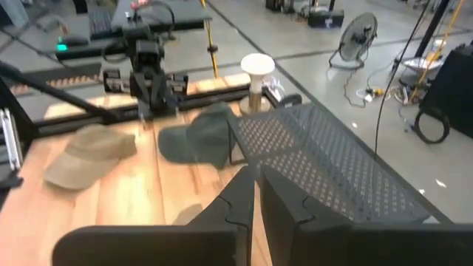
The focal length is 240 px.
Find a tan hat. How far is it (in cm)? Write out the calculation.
Position in the image: (99, 146)
Edges: (73, 136), (103, 176)
Size in the image = sqrt((103 - 73)^2 + (176 - 136)^2) = 50 px
Actual size: about 12.8 cm
Distance from the camera = focal length * actual size / size in the image = 240 * 12.8 / 50 = 61.4 cm
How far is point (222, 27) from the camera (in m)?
3.67
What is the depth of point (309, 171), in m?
0.41
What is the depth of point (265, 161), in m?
0.43
